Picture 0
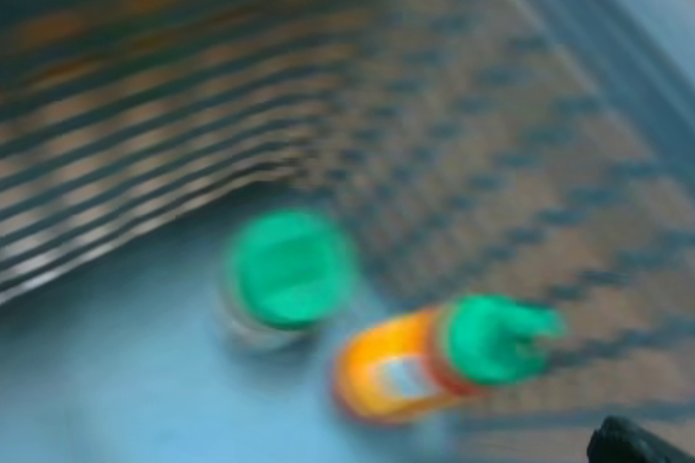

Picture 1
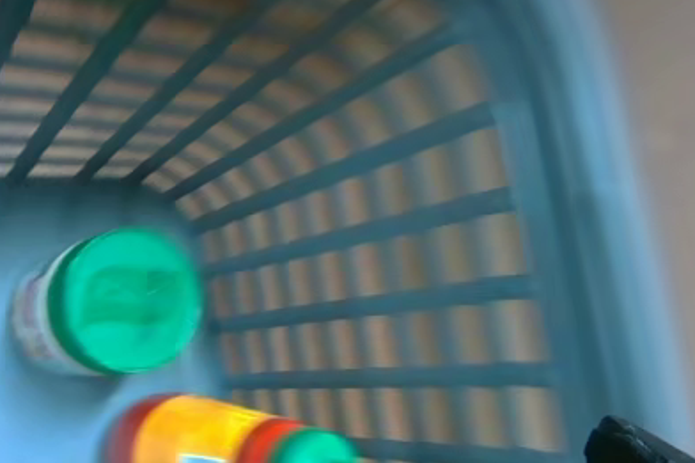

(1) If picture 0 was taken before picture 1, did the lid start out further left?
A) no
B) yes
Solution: A
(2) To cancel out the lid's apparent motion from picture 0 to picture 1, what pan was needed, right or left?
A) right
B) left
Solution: B
